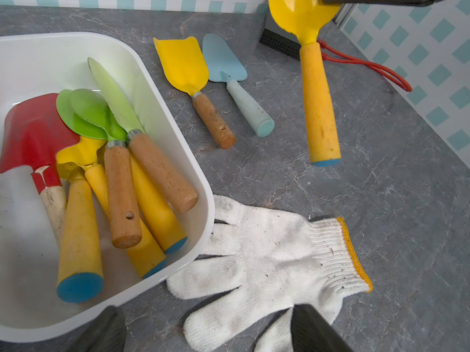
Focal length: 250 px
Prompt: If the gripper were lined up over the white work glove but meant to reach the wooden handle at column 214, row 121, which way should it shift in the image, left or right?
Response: left

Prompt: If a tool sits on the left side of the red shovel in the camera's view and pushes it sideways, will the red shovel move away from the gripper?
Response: no

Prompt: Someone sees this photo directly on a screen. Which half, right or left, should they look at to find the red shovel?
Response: left

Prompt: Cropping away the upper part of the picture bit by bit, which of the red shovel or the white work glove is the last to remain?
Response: the white work glove

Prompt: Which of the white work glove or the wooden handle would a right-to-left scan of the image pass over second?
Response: the wooden handle

